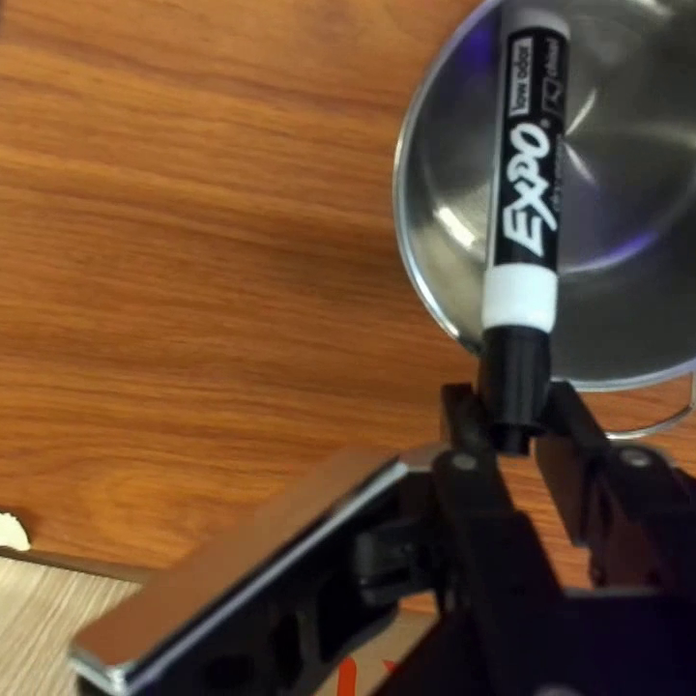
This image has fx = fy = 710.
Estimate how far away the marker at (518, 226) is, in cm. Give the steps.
Physical size ~ 1.6 cm
Opposite edges: (489, 225), (558, 229)
Size in the image = sqrt((558 - 489)**2 + (229 - 225)**2) = 69 px
Distance = focal length * physical size / size in the image = 710 * 1.6 / 69 = 16.5 cm
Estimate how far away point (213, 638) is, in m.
0.089
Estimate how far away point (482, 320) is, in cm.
16.5
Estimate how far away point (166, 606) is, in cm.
9.1
